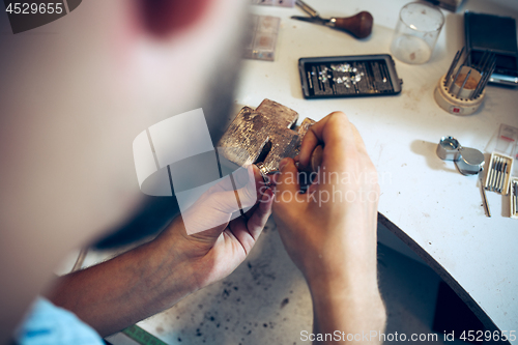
Tell me how far into the scene the set of drill bits located at [464, 83] sits, measured from the camera.
385 millimetres.
I'm trying to tell which is farther from the camera, the spot at [180, 252] or the spot at [394, 123].
The spot at [394, 123].
Camera distance of the spot at [237, 59]?
435 millimetres.
How far into the scene is the spot at [205, 18], counting from the camera?
403 millimetres.
How much distance lies between the spot at [237, 59] and the set of drill bits located at [464, 83], point to point?
257 millimetres.
